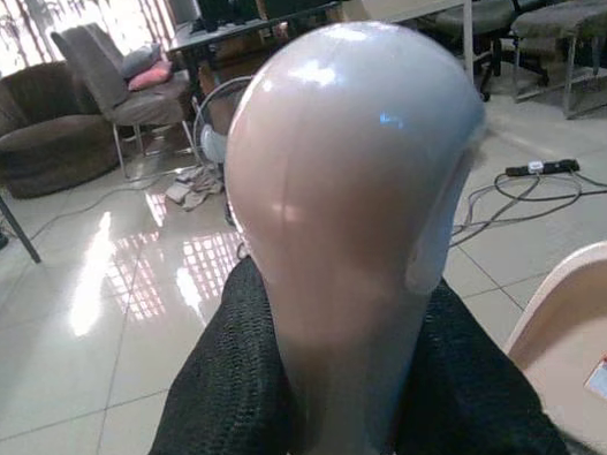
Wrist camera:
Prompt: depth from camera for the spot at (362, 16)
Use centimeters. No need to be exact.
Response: 169 cm.

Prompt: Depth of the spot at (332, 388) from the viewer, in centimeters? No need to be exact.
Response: 6 cm.

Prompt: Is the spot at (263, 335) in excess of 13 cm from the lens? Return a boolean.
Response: False

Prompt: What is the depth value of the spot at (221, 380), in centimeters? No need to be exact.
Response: 6 cm.

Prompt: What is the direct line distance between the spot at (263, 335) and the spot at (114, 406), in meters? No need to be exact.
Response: 1.19 m.

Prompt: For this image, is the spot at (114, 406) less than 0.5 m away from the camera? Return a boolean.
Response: False

